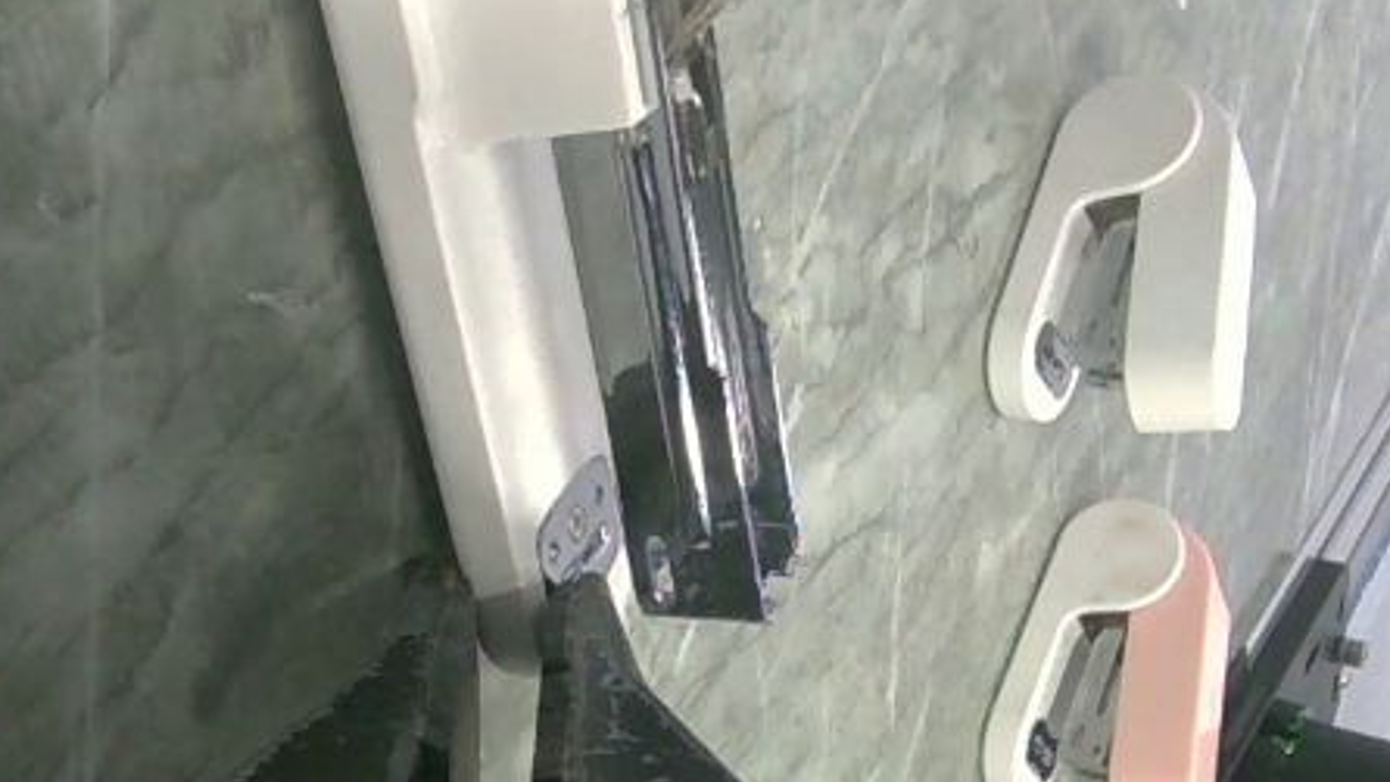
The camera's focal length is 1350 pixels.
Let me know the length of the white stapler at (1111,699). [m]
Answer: 0.057m
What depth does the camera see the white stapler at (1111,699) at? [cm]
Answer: 27.1cm
